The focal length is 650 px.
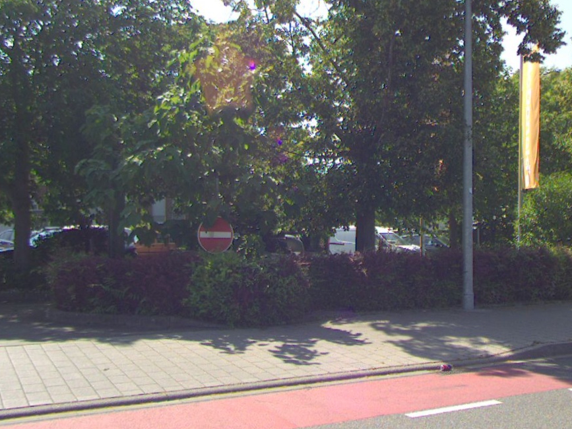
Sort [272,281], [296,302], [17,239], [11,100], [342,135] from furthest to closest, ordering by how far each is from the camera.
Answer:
[17,239] > [11,100] > [342,135] > [296,302] > [272,281]

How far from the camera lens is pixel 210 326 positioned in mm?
9321

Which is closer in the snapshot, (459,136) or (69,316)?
(69,316)

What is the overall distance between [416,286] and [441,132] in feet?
8.84

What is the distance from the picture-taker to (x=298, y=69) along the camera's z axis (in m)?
13.0

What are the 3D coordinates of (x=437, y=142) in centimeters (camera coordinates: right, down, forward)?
(275, -124, 1169)

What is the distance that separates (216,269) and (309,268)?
208 cm

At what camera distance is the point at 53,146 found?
16.6 metres

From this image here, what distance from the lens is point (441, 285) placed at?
37.3ft

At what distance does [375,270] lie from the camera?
10.6 m

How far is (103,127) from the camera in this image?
11.8 metres

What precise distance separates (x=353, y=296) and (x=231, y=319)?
2197 mm

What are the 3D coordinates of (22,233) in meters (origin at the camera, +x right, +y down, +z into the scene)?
(-6.78, 0.46, 16.97)

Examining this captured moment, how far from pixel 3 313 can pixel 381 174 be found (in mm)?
7163

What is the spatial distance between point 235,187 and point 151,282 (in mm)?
1926

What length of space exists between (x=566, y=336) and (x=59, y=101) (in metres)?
12.2

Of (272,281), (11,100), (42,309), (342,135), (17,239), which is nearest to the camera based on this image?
(272,281)

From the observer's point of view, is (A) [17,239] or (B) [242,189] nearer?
(B) [242,189]

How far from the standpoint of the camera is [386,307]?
10696 millimetres

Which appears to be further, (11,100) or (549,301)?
(11,100)

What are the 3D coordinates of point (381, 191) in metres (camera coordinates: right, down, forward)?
(1.86, -0.43, 12.56)

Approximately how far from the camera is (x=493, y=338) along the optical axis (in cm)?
845

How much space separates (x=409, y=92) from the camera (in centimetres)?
1244
